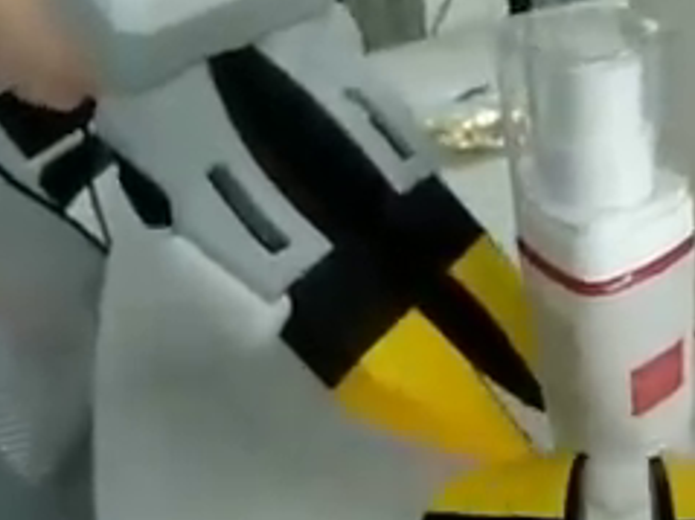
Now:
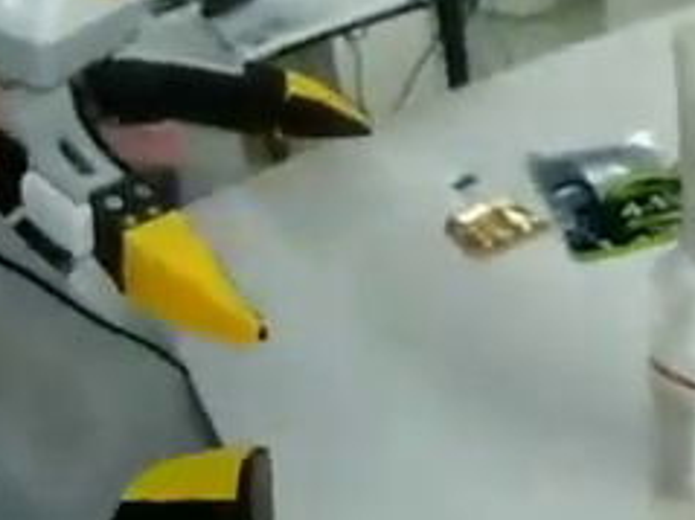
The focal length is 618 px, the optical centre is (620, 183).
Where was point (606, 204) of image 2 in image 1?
hidden
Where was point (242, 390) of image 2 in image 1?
[143, 277]
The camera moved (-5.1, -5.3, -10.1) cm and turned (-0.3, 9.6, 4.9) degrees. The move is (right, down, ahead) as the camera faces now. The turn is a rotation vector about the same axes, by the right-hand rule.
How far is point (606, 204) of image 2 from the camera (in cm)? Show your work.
Same point in image 1: hidden, so can't triangulate
Estimated depth ≈ 46.7 cm
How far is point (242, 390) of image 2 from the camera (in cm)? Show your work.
Same point in image 1: (143, 277)
Lens distortion: too large to triangulate
Estimated depth ≈ 30.0 cm
